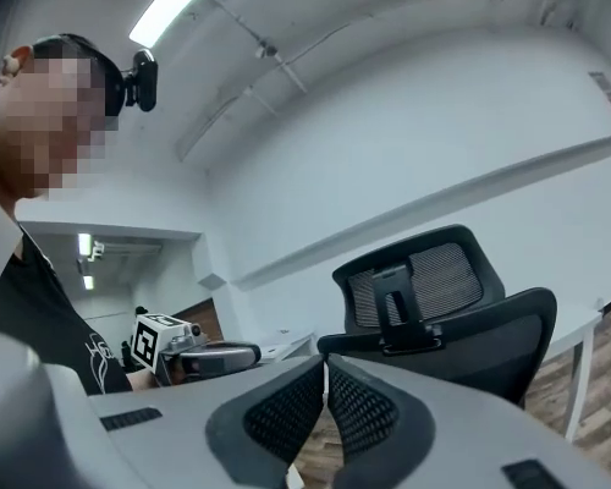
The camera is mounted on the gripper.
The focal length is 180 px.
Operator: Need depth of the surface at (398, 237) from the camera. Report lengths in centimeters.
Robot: 123.9 centimeters
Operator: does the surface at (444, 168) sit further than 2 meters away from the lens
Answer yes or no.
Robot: no
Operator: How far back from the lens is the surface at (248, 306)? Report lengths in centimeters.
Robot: 192.8 centimeters
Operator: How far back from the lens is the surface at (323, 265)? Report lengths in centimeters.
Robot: 152.9 centimeters
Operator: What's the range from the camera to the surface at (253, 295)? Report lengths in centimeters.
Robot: 189.3 centimeters
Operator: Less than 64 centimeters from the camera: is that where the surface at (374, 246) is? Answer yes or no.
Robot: no
